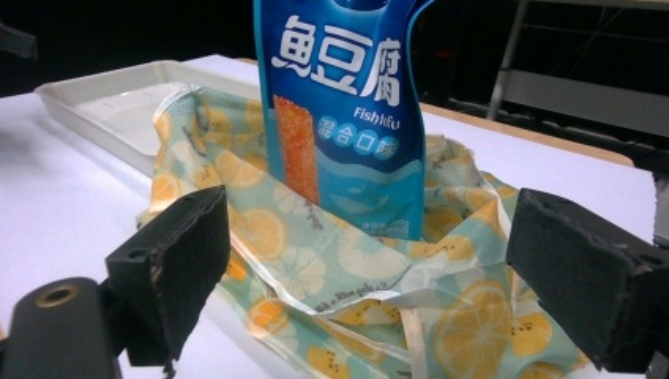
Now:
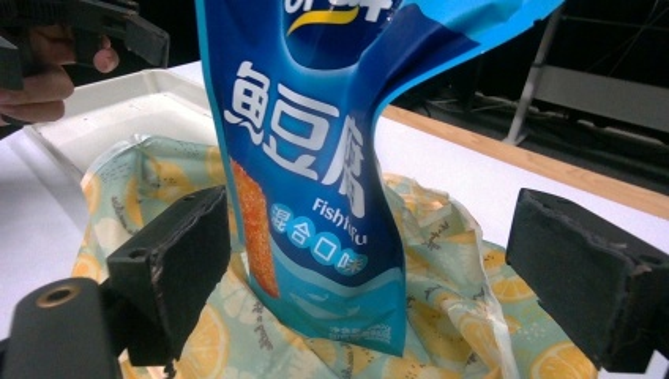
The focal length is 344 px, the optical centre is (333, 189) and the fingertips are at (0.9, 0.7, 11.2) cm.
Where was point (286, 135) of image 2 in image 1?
[332, 61]
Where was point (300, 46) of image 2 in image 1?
out of view
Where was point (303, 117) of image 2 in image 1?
[346, 46]
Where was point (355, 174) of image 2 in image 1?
[392, 73]
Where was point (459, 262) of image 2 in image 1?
[458, 176]
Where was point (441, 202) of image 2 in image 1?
[436, 143]
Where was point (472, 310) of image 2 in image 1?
[474, 188]
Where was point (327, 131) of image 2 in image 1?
[363, 57]
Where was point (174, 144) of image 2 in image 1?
[221, 94]
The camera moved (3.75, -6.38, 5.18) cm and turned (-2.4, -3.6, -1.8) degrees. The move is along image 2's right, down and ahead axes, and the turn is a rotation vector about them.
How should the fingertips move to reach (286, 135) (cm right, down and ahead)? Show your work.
Match in image 1: (332, 61)
Lens distortion: small
Corrected for the turn = (332, 61) rotated by (2.4, 3.6, 1.8) degrees = (358, 44)
Parallax in y = 44 − 135 = -91 px
Pixels from centre = 44 − 189 = -145 px
Depth = (focal length × move down − pixels from centre × move ahead) ÷ parallax = (344 × (-6.38) − (-145) × 5.18) ÷ (-91) = (-2194.72 − (-751.1)) ÷ (-91) = -1443.62 ÷ (-91) = 15.9 cm
Right of the camera = (x − centre x) × depth ÷ focal length = (286 − 333) × 15.9 ÷ 344 = -2.2 cm
Down from the camera = (y − centre y) × depth ÷ focal length = (135 − 189) × 15.9 ÷ 344 = -2.5 cm
Offset = (right, down, depth) − fingertips = (-2.2, -2.5, 15.9) − (0.9, 0.7, 11.2) = (-3.1, -3.2, 4.7) cm
If I closed now, would that point be between the fingertips? no
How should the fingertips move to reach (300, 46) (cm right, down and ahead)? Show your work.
Match in image 1: out of view, so can't triangulate
Estimated depth ≈ 14.9 cm
Right of the camera = (x − centre x) × depth ÷ focal length = (300 − 333) × 14.9 ÷ 344 = -1.4 cm
Down from the camera = (y − centre y) × depth ÷ focal length = (46 − 189) × 14.9 ÷ 344 = -6.2 cm
Offset = (right, down, depth) − fingertips = (-1.4, -6.2, 14.9) − (0.9, 0.7, 11.2) = (-2.3, -6.9, 3.7) cm
If I closed now, would that point be between the fingertips? no
